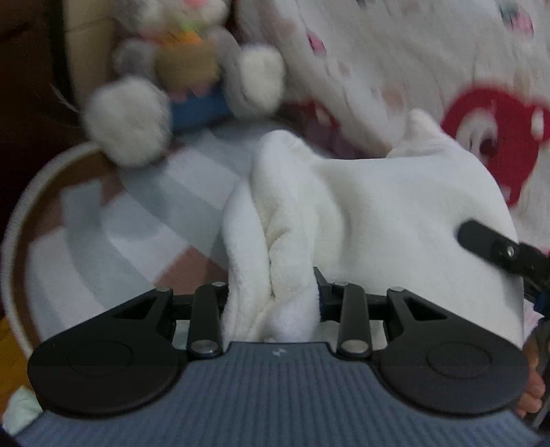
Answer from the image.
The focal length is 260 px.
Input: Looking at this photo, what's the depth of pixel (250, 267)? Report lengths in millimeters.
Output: about 113 millimeters
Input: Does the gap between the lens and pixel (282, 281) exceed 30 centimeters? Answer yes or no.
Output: no
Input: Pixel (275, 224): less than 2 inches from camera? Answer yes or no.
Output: no
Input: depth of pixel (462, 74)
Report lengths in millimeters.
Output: about 272 millimeters
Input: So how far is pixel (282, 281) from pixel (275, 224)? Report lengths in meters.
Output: about 0.029 meters
